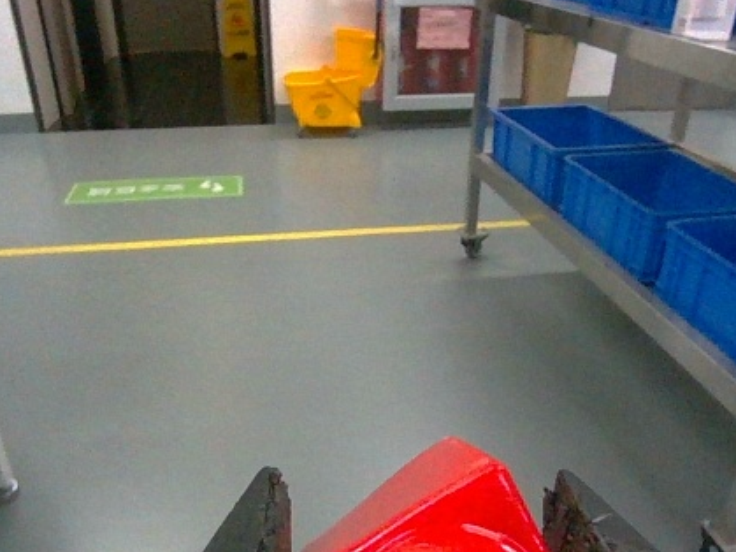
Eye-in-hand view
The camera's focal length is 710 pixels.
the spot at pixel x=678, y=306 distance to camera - 1.44 m.
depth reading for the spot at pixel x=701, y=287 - 1.37 m.
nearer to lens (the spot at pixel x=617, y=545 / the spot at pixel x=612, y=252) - The spot at pixel x=617, y=545.
